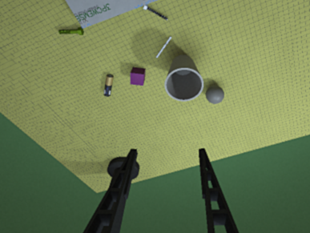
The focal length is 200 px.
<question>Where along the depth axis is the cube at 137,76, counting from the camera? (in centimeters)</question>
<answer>38.3 cm.</answer>
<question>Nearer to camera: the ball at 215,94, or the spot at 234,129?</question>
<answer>The ball at 215,94.</answer>
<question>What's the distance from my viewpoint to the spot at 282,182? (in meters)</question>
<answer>1.990 m.</answer>
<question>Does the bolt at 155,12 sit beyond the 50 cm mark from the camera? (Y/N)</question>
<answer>N.</answer>
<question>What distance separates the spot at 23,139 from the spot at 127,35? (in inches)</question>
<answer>72.0 in.</answer>
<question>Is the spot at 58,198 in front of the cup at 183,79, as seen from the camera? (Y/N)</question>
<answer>N.</answer>
